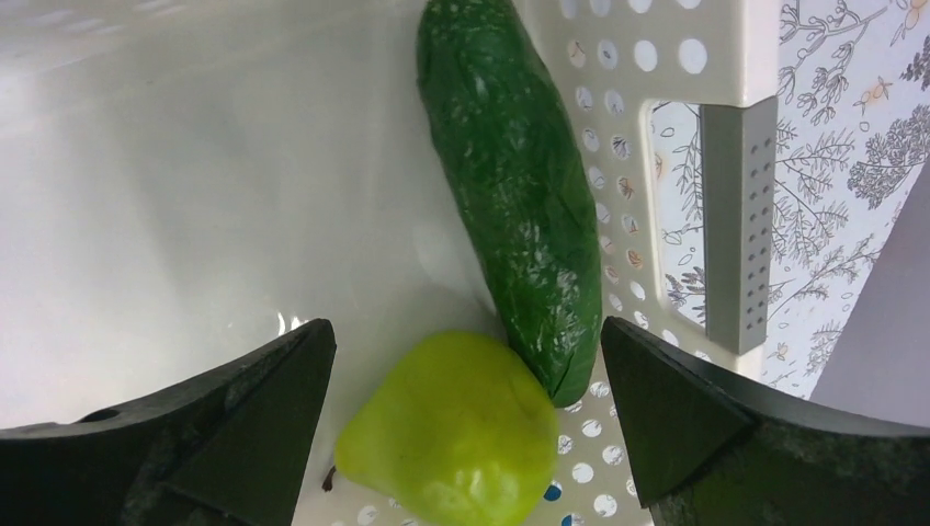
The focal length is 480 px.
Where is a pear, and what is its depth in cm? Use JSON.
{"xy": [446, 443], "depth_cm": 15.3}
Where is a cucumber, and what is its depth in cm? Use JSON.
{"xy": [505, 147], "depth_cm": 13.9}
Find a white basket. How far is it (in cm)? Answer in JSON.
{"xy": [279, 112], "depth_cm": 14.7}
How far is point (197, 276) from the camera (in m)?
0.158
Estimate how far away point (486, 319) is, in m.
0.209
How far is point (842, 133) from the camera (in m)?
0.247
